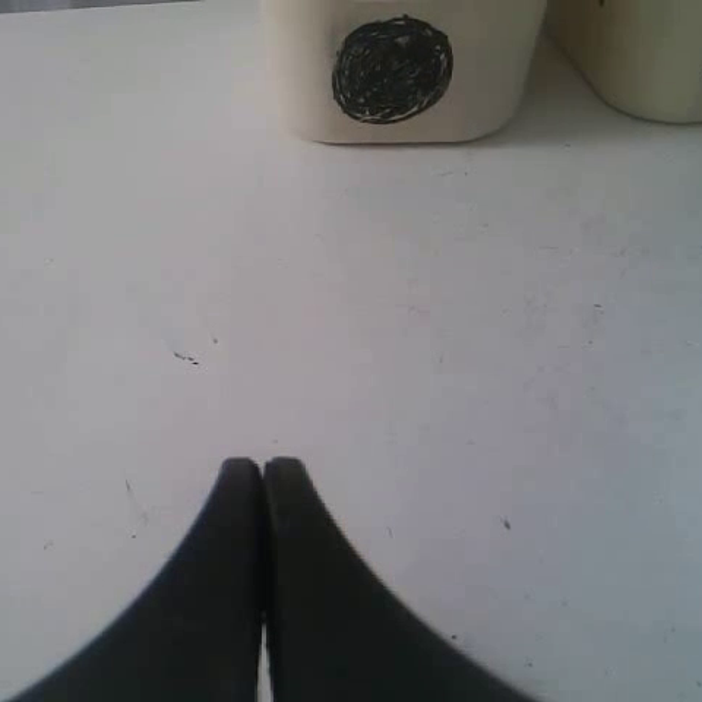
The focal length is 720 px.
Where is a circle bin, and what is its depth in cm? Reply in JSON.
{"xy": [401, 75], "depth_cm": 41.5}
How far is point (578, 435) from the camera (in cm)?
28.4
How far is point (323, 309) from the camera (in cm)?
34.8
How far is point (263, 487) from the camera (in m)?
0.105
